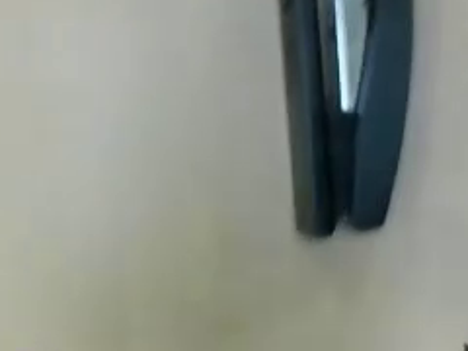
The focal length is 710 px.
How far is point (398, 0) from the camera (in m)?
0.285
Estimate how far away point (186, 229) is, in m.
0.312
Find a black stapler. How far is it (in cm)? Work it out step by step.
Pixel: (350, 47)
Edge pixels: (287, 92), (408, 92)
Span in pixels = 408 - 287 = 121 px
Physical span: about 5.1 cm
Depth = focal length * physical span / span in pixels = 710 * 5.1 / 121 = 29.9 cm
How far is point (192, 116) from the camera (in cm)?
31.0
